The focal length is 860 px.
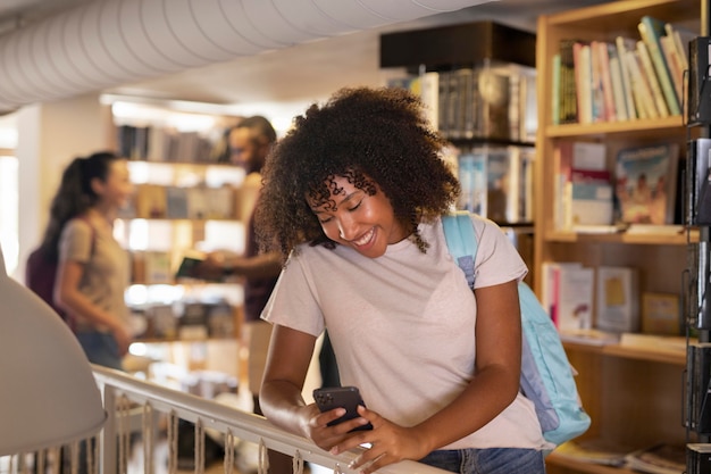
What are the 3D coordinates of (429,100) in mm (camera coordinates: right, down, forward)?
(302, -554, 3480)

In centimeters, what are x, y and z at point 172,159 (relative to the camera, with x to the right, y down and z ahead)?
(-125, -53, 586)

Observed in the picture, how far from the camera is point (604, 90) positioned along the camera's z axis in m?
3.01

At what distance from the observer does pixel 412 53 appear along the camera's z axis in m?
3.58

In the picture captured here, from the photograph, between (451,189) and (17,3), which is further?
(17,3)

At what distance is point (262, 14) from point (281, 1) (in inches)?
3.4

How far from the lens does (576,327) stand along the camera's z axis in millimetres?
3201

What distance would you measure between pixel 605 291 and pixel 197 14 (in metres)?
1.90

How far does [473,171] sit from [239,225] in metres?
3.12

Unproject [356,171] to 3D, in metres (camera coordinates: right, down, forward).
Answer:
(0.00, -0.11, 1.49)

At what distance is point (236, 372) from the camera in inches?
241

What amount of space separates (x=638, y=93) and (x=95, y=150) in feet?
11.5

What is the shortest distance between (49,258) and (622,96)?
2479mm

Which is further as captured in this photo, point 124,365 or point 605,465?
point 124,365

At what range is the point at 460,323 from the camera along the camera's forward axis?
147cm

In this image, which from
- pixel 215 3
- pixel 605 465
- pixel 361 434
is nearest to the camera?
pixel 361 434

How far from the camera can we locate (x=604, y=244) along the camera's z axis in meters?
3.34

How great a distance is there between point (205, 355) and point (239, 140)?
3.48m

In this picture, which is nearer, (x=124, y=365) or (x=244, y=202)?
(x=124, y=365)

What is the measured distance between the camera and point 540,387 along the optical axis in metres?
1.61

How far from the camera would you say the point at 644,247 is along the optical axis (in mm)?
3242

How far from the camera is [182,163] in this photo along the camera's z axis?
5.91 m

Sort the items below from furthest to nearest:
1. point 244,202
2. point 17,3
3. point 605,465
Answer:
1. point 244,202
2. point 17,3
3. point 605,465
